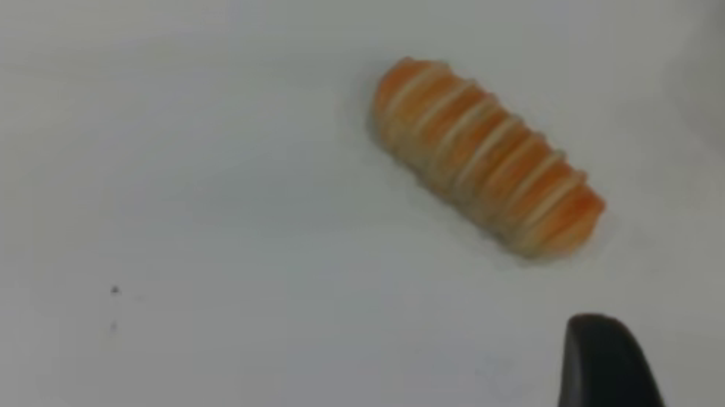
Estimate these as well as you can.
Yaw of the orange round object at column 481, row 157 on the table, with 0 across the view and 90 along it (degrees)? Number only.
45
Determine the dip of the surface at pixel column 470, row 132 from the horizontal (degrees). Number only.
6
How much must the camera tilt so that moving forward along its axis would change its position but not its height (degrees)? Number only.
65
